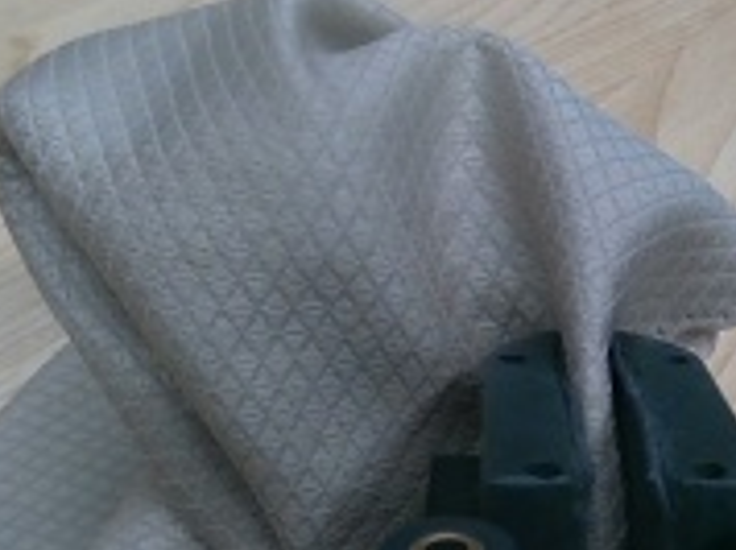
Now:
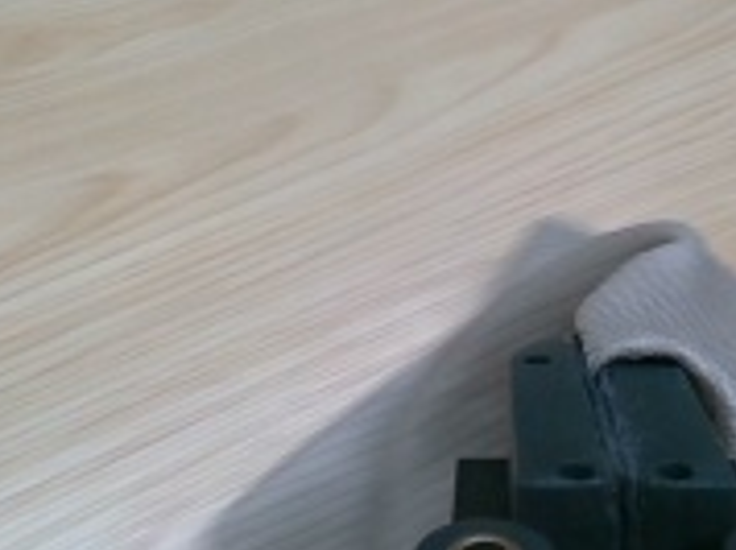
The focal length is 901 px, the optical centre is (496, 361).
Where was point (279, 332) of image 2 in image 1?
out of view
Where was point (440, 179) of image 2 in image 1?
hidden
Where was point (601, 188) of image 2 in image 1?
hidden
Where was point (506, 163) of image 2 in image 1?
hidden
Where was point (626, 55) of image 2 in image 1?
out of view
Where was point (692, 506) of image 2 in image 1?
on the gripper
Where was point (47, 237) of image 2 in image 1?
out of view
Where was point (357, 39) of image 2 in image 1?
out of view
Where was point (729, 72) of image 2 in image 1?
out of view
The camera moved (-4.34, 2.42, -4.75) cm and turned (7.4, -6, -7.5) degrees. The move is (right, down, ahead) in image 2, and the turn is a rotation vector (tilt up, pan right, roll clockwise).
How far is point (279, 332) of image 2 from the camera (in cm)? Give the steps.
In image 1: out of view, so can't triangulate
Depth by eye ≈ 20.1 cm
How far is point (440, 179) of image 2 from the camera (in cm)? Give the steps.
In image 1: hidden, so can't triangulate
Depth by eye ≈ 24.1 cm
